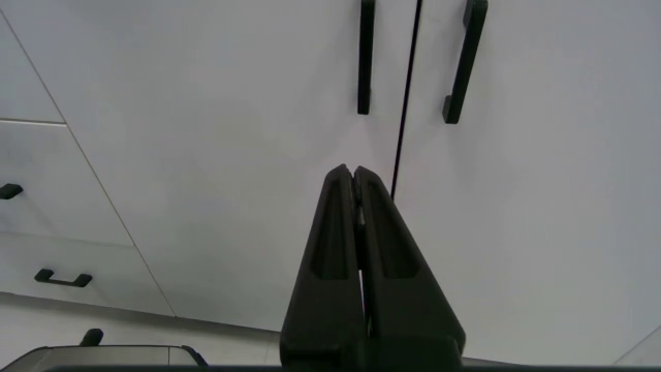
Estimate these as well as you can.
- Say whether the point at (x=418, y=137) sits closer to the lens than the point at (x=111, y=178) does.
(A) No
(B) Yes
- B
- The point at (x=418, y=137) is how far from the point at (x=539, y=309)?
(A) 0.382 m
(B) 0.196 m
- A
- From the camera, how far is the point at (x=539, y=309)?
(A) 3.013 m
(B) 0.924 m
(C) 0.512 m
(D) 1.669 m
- C
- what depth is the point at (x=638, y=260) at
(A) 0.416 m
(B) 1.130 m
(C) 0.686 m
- A
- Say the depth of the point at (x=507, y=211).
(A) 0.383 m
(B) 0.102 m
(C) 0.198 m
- A
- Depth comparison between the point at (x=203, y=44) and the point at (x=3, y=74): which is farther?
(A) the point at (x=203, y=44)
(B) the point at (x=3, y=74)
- B
